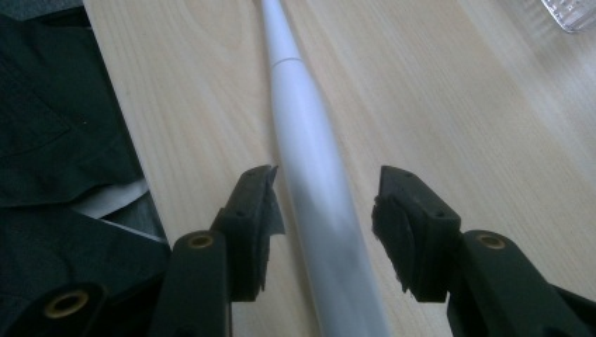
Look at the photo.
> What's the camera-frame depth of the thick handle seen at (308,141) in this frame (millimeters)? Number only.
109
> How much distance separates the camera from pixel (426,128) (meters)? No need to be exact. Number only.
0.15
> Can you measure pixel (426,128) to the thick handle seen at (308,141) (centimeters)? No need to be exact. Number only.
8
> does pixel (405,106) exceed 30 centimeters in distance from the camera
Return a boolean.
false
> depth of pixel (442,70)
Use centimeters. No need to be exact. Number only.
16
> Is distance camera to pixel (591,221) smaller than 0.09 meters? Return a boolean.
false
